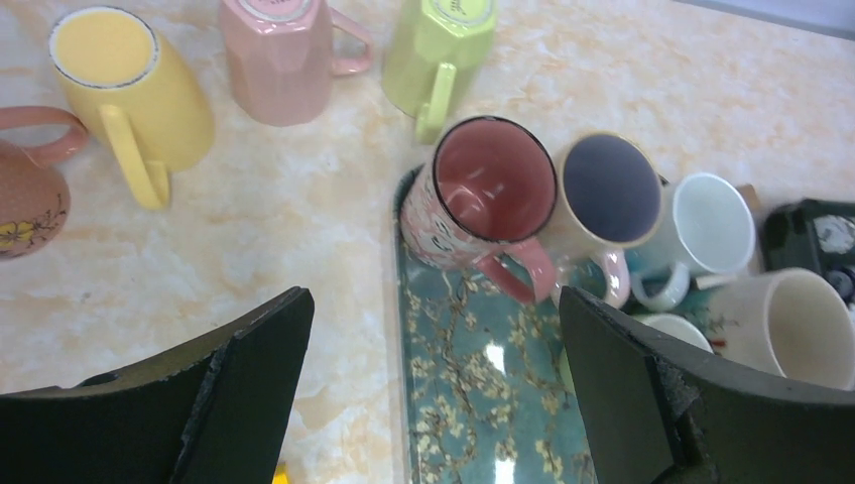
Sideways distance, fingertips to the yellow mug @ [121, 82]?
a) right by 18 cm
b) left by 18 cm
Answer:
b) left by 18 cm
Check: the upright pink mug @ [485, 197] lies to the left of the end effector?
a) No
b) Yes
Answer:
a) No
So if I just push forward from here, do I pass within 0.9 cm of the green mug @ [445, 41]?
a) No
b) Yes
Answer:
a) No
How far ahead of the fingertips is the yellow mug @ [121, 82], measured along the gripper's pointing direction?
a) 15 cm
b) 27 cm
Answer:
a) 15 cm
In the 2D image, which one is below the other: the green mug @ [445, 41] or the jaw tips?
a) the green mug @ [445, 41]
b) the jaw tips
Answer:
b) the jaw tips
